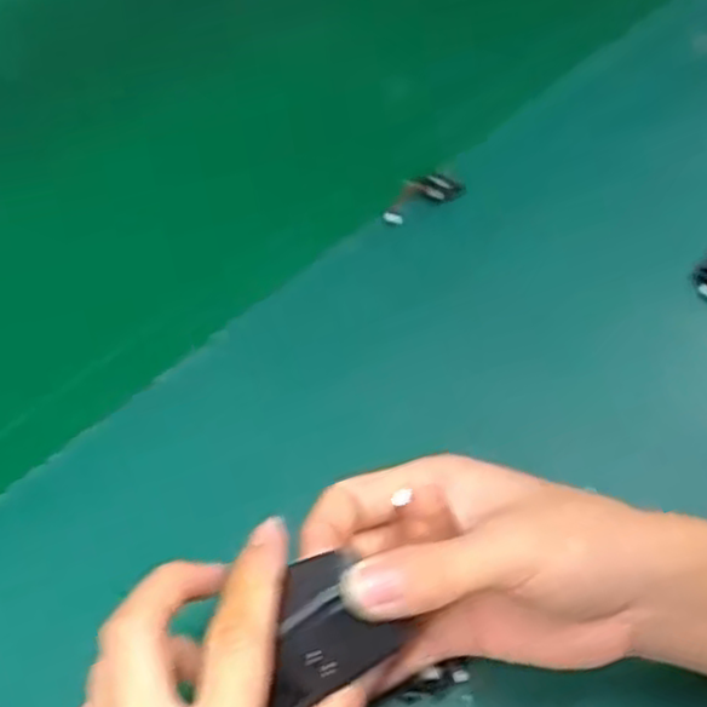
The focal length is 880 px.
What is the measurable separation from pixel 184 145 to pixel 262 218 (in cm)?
9.6

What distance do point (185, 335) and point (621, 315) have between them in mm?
400

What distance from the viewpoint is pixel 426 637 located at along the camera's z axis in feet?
1.113

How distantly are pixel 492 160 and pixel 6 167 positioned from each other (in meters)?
0.454

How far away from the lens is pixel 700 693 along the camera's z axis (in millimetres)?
353

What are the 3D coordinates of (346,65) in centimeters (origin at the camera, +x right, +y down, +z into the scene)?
(-0.5, -23.1, 71.8)

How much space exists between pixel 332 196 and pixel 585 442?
0.316 meters

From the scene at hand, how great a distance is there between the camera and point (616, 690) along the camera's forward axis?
365 mm

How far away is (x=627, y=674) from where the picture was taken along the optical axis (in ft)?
1.194

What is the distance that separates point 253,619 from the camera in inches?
11.09

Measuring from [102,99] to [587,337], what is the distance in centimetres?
48.3

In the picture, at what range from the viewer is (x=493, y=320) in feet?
2.488

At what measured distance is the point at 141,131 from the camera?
818 mm

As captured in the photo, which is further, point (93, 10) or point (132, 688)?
point (93, 10)

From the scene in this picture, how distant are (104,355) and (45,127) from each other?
0.708 feet

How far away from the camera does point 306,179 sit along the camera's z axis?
0.775 meters

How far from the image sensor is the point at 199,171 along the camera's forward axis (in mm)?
817

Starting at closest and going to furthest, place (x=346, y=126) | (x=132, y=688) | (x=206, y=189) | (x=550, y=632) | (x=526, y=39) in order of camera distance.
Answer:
(x=132, y=688) → (x=550, y=632) → (x=526, y=39) → (x=346, y=126) → (x=206, y=189)

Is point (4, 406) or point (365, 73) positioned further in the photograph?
point (4, 406)

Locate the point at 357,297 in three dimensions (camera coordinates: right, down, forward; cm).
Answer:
(0.4, -5.0, 78.6)

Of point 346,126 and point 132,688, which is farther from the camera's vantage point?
point 346,126

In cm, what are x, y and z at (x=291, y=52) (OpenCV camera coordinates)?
(-5.1, -24.9, 74.2)

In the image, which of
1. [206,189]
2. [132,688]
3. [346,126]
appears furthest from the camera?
[206,189]
